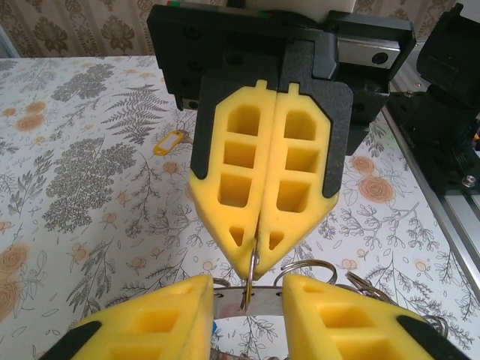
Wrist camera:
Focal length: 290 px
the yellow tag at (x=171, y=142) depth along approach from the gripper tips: 312 millimetres
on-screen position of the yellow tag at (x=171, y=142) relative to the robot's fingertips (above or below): above
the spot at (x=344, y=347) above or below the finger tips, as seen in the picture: below
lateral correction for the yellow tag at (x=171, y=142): left
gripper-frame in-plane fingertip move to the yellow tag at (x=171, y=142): left by 100 millimetres, then down by 56 millimetres
